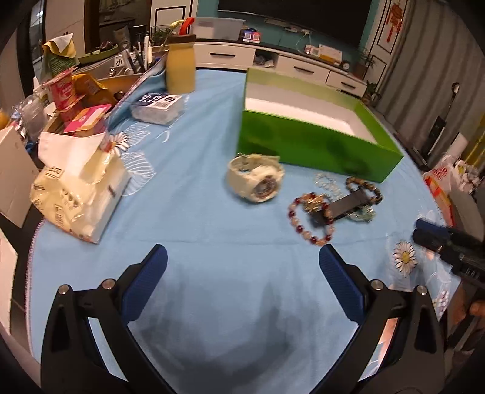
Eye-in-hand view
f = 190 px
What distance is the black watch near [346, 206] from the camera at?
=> 20.5 cm
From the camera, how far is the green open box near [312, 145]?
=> 23.3 cm
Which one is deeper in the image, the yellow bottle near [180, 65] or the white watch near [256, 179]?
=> the yellow bottle
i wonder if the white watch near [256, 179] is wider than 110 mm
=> no
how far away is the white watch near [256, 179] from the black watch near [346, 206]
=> 11.9 cm
